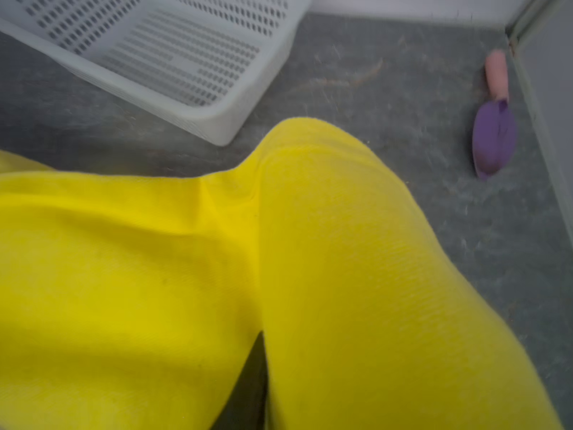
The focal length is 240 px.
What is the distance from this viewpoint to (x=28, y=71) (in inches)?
15.06

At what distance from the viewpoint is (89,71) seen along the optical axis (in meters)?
0.249

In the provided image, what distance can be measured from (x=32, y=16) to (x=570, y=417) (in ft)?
2.427

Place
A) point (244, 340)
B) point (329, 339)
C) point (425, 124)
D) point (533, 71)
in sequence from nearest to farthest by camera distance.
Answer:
point (329, 339) → point (244, 340) → point (425, 124) → point (533, 71)

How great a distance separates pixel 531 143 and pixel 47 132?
2.331 ft

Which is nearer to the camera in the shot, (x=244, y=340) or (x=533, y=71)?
(x=244, y=340)

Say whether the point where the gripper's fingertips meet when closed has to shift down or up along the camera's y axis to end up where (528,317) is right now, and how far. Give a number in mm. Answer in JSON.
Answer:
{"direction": "down", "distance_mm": 58}

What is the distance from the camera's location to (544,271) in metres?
0.292

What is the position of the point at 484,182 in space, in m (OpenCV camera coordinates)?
(0.271, -0.042, 0.331)

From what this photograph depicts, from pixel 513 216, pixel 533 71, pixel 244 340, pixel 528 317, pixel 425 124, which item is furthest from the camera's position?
pixel 533 71

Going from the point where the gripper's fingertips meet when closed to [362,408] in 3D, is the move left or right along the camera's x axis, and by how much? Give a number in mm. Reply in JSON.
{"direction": "right", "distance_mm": 19}

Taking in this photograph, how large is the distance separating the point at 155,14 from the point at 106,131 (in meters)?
0.232

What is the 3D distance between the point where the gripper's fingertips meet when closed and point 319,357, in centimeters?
3.0

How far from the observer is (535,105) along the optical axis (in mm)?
386

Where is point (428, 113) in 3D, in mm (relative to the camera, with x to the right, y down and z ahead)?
(220, -146, 371)

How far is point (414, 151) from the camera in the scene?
13.59 inches

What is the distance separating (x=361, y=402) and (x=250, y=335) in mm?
134

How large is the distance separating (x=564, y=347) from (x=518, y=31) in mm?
484

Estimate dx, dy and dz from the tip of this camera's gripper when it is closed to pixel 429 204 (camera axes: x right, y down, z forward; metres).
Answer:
(0.187, -0.062, 0.221)

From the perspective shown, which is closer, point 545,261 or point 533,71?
point 545,261

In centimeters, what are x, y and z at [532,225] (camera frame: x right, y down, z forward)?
(31.6, 1.2, 31.2)

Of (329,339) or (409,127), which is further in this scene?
(409,127)

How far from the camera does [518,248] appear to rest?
0.988 ft

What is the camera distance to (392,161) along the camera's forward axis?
1.112 feet

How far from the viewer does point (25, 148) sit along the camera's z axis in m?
0.331

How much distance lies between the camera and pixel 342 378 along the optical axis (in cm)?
6.5

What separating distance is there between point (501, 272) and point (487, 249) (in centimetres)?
2.7
